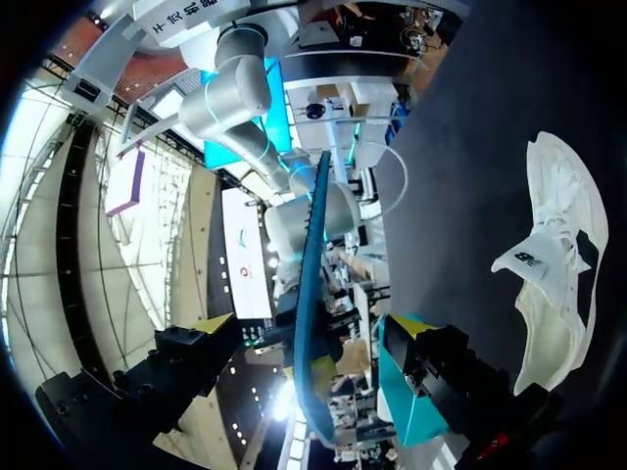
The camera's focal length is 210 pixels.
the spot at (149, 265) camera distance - 404cm.
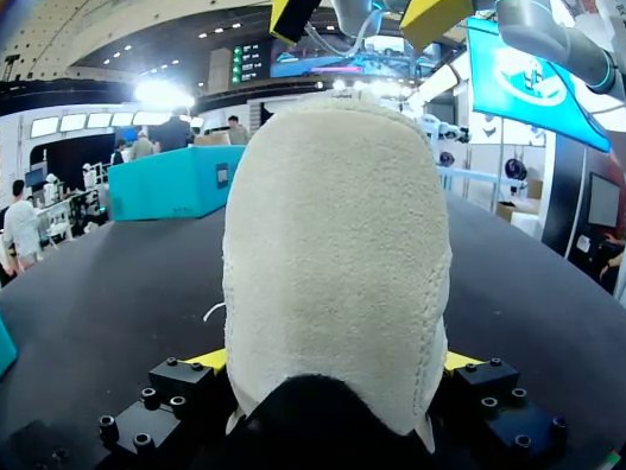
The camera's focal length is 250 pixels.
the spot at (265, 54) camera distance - 476cm.
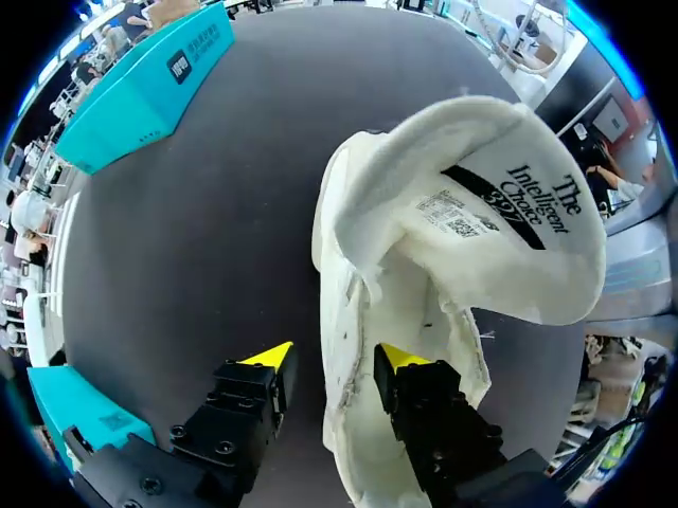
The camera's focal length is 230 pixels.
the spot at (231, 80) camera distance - 25cm.
